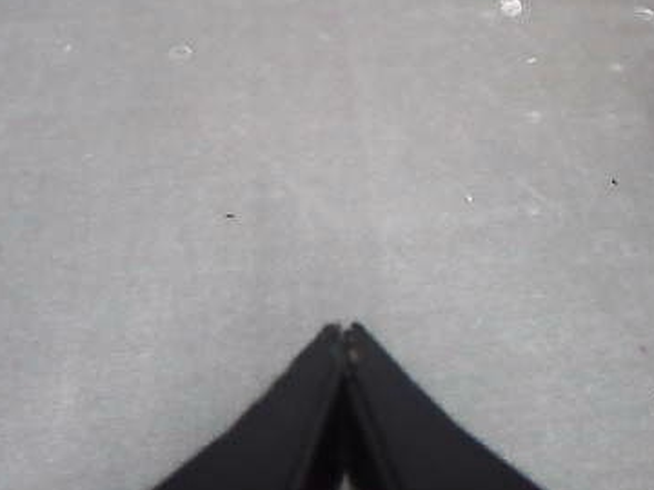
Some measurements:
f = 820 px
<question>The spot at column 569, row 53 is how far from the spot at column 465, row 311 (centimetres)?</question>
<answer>22.1 cm</answer>
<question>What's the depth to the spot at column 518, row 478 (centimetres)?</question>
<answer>8.9 cm</answer>
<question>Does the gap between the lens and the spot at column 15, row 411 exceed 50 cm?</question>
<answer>no</answer>
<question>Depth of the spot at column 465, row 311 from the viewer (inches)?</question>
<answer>16.1 in</answer>
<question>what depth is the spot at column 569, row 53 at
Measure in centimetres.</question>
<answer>53.3 cm</answer>
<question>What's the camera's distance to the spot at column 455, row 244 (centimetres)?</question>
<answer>43.6 cm</answer>
